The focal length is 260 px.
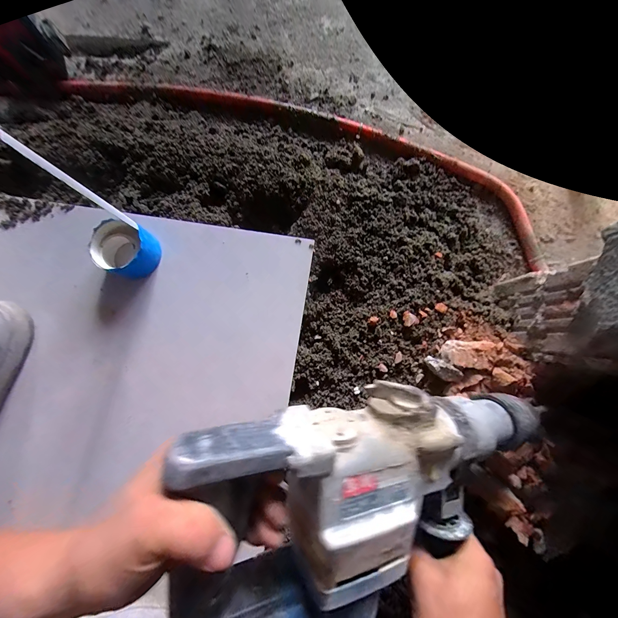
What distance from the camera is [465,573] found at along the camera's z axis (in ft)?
0.735

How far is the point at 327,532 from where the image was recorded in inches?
7.11

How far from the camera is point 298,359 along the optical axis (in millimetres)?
381

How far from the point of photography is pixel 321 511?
0.179 metres

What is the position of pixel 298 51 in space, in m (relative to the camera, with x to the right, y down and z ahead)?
(-0.021, -0.517, 0.523)

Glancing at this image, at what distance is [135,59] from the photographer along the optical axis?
0.543 meters

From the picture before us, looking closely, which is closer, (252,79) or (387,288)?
(387,288)

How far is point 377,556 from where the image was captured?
19.1cm

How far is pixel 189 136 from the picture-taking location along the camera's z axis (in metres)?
0.433

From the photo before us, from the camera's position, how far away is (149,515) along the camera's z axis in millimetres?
143

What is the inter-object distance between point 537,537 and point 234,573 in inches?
14.32

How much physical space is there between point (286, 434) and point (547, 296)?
1.189 feet

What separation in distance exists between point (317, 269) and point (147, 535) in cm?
33.3

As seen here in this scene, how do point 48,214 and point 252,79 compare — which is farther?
point 252,79

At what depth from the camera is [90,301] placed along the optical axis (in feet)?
1.277

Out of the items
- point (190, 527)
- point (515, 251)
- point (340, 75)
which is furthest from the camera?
point (340, 75)

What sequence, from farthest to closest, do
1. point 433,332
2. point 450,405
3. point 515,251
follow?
point 515,251 > point 433,332 > point 450,405

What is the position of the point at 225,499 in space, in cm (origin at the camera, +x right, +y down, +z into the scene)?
(-5.5, 12.5, 17.1)

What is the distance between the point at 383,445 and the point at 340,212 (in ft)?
1.076

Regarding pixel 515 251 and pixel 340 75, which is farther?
pixel 340 75

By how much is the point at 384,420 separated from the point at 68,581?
0.691 ft

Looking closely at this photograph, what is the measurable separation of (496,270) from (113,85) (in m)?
0.818

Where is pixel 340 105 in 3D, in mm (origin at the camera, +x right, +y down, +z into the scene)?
(61, -396, 505)
